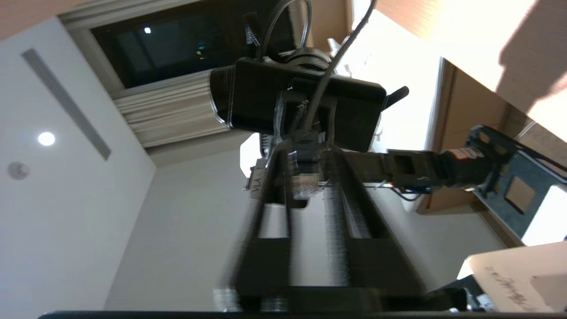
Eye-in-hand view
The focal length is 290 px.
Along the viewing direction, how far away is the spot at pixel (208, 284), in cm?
208.1cm
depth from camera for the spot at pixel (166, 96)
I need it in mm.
2956mm
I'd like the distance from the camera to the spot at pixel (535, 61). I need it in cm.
42.8cm
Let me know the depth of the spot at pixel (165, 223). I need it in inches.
103.2in
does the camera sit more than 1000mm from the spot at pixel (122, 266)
Yes
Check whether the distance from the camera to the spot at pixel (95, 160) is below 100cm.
No
